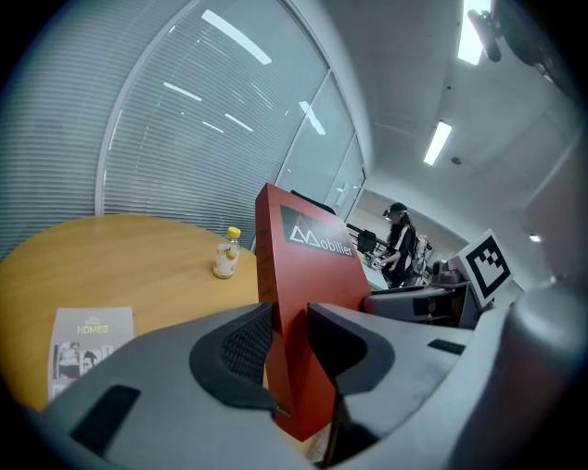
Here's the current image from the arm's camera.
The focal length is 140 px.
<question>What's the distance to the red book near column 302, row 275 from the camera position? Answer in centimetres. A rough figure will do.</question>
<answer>13 cm.</answer>
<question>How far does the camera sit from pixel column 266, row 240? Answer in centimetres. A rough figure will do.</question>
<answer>13 cm.</answer>
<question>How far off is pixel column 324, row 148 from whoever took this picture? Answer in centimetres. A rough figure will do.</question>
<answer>145 cm.</answer>
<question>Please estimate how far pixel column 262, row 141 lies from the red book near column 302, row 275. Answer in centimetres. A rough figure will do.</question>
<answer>104 cm.</answer>
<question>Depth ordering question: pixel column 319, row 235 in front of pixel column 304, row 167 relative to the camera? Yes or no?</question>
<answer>Yes.</answer>
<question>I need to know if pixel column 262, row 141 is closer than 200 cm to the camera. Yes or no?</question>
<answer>Yes.</answer>
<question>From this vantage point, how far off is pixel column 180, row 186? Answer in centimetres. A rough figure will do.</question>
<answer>62 cm.</answer>
